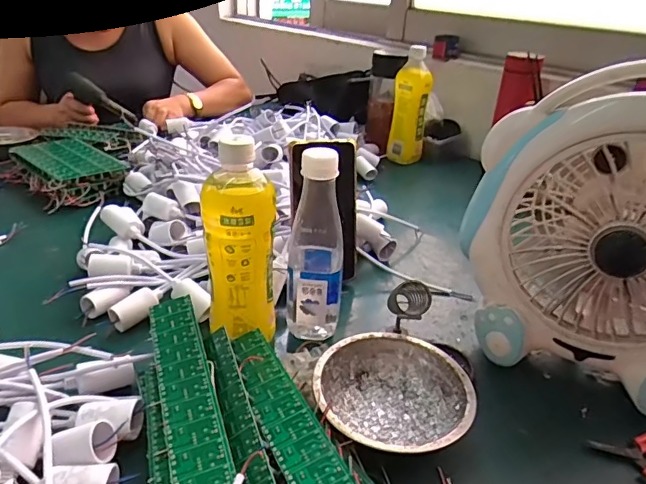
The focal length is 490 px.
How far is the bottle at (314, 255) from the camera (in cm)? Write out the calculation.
Opposite edges: (318, 147), (312, 340)
Real size ≈ 19.0 cm
Apparent size = √((318 - 312)² + (340 - 147)²) = 193 px
Depth = focal length · real size / apparent size = 490 · 19.0 / 193 = 48.2 cm
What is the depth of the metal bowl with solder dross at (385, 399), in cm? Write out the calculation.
Opposite edges: (313, 392), (476, 392)
Real size ≈ 13.5 cm
Apparent size = 476 - 313 = 163 px
Depth = focal length · real size / apparent size = 490 · 13.5 / 163 = 40.6 cm
